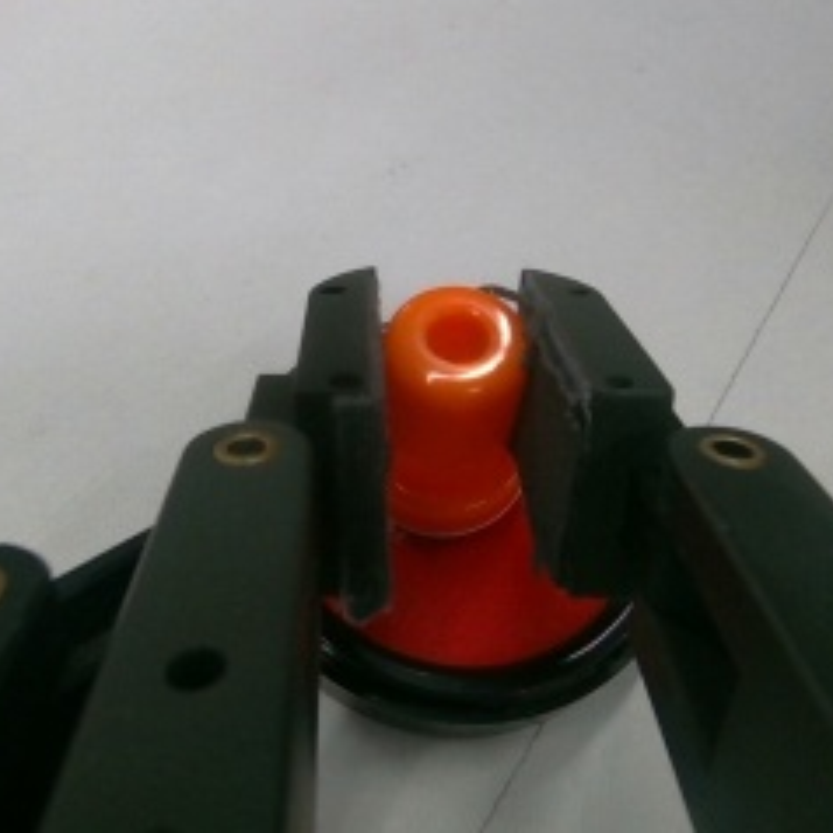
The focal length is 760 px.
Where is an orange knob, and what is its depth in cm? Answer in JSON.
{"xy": [453, 334], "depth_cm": 9.8}
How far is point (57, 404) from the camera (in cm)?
13.4
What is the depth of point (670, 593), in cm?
7.3
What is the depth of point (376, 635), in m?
0.103
